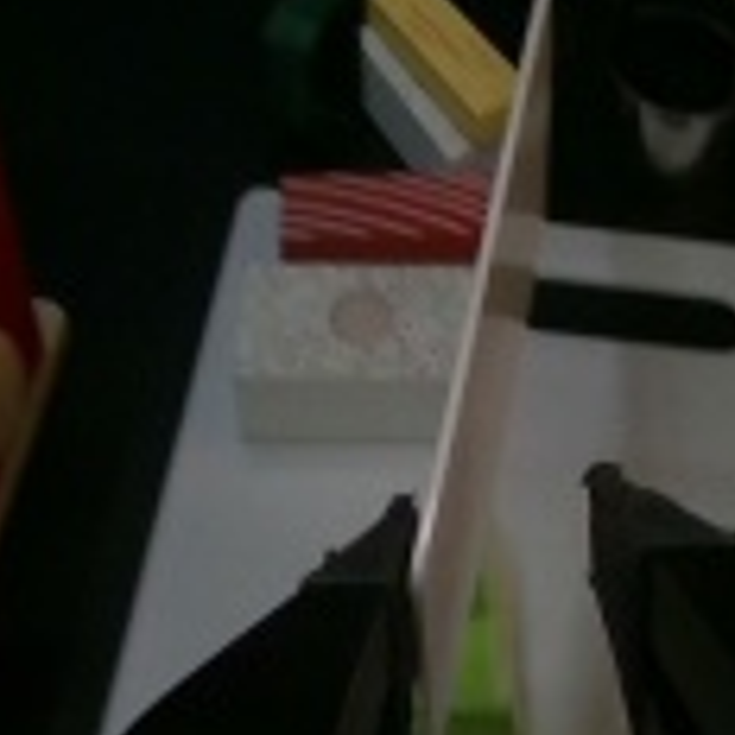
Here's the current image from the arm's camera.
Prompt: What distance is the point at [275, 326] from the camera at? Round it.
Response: That's 27 centimetres.

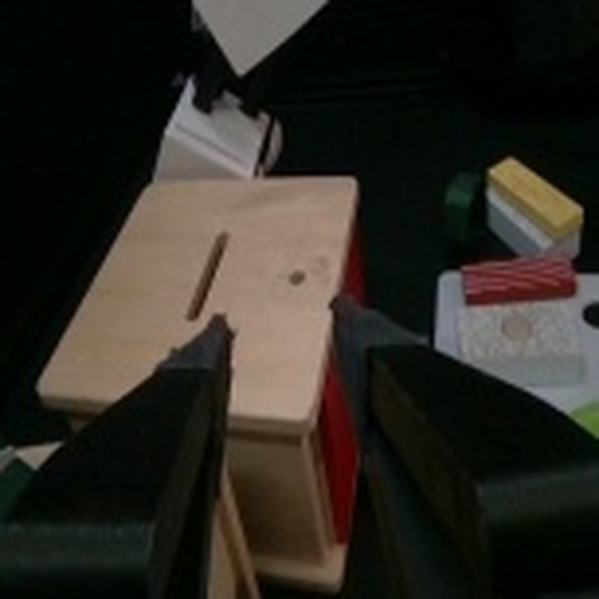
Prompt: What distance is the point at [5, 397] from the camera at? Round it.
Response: That's 46 centimetres.

